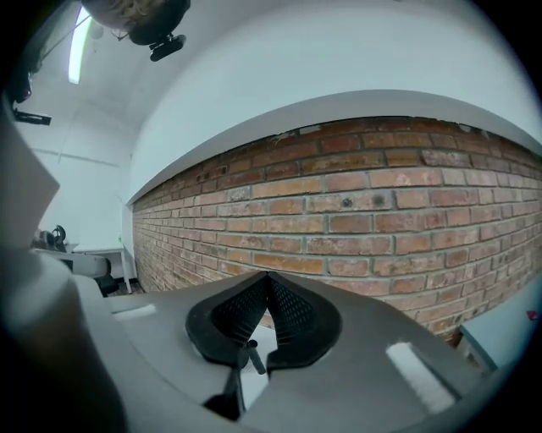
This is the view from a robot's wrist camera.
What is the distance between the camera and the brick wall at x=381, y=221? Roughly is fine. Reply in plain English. Depth: 261 mm.
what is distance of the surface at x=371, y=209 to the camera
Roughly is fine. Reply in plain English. It's roughly 275 mm from the lens.
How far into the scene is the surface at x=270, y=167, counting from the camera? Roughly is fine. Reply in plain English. The camera is 409 mm from the surface at x=270, y=167.
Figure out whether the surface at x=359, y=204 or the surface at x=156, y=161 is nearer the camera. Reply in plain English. The surface at x=359, y=204 is the nearer one.
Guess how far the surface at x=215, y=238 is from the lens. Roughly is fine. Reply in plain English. About 508 mm.
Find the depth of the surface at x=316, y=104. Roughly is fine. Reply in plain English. It's 232 mm away.
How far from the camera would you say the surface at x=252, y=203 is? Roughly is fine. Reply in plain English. Maybe 433 mm.
